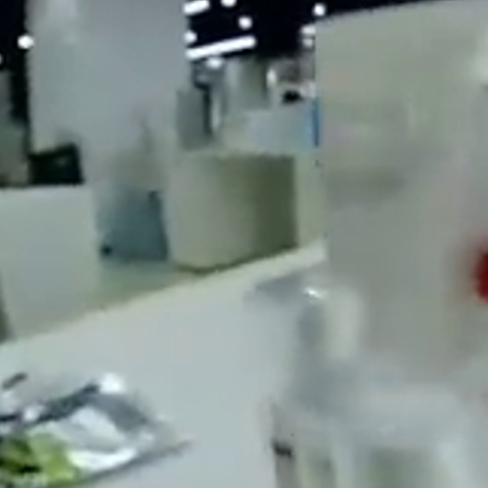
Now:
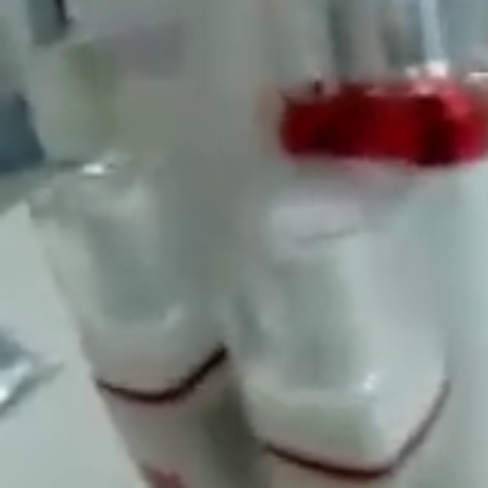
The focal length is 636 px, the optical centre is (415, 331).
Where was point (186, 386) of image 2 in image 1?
hidden
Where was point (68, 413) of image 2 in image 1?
[194, 485]
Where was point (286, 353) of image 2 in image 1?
moved
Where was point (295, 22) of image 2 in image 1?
out of view
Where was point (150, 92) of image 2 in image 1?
[363, 221]
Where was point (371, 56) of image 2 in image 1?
out of view
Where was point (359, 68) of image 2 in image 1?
out of view
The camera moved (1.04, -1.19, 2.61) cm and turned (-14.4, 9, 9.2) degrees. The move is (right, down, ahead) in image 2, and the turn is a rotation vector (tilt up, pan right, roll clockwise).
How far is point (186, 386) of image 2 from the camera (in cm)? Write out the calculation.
Same point in image 1: hidden, so can't triangulate
Depth: about 11.6 cm
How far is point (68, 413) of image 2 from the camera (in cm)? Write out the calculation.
Same point in image 1: (194, 485)
Lens distortion: too large to triangulate
Depth: about 24.3 cm
